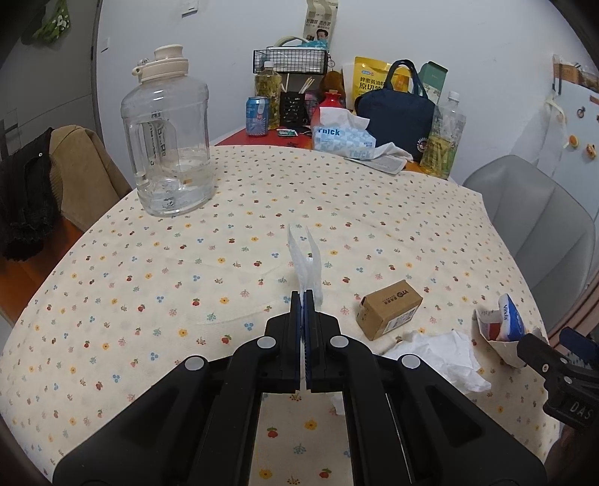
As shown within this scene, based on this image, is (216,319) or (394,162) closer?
(216,319)

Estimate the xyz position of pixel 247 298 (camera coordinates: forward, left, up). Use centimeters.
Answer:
(19.3, 4.5, -5.1)

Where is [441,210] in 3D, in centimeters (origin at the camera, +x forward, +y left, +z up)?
(35.2, -25.4, 5.2)

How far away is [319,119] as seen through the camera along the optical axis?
0.47 m

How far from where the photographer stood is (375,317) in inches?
6.17

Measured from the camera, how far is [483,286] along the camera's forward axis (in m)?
0.22

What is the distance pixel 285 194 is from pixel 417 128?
0.43 metres

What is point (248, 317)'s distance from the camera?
178 mm

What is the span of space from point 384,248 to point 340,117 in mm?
353

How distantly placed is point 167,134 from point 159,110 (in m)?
0.03

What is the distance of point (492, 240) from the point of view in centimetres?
30.0

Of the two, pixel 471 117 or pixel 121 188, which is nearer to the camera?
pixel 121 188

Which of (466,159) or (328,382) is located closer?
(328,382)

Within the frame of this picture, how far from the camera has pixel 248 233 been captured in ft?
0.85

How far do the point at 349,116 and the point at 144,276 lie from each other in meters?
0.50

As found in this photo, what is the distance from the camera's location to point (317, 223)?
0.29 m

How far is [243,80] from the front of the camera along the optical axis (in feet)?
2.52

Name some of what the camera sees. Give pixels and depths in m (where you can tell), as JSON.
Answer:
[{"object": "wire basket", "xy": [292, 62]}, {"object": "can", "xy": [257, 116], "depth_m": 0.554}, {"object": "small brown cardboard box", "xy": [389, 308], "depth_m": 0.157}, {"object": "dark blue bag", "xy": [399, 114], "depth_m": 0.494}, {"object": "tissue box", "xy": [343, 137], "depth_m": 0.465}, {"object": "large clear water jug", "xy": [170, 146]}]
